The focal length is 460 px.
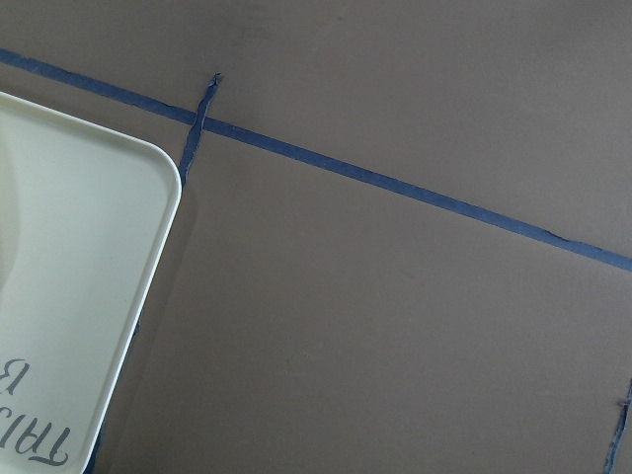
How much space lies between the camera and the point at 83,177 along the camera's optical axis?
1.117ft

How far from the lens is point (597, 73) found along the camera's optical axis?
0.373 metres

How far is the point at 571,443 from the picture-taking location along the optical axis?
1.226 ft

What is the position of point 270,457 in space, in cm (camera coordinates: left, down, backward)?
(3.6, 16.8, -35.4)

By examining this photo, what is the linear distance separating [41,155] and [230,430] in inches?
9.82

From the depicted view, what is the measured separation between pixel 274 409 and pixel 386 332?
0.106m

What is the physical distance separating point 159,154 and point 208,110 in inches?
1.98

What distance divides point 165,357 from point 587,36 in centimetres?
42.2

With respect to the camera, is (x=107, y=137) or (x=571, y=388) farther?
(x=571, y=388)

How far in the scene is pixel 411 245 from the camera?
0.362m

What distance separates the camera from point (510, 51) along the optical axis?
36.7cm

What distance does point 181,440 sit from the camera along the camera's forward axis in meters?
0.349

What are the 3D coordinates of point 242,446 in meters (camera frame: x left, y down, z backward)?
(0.057, 0.159, -0.353)

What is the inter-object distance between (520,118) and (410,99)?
0.300 feet

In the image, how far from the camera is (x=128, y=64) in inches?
13.55

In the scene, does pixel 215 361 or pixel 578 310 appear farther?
pixel 578 310

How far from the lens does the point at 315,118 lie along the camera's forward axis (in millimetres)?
356

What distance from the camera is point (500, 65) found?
36.7cm

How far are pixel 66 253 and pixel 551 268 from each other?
377mm

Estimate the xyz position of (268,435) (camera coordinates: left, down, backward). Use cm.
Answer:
(3.7, 15.2, -35.4)

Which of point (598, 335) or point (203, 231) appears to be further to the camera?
point (598, 335)
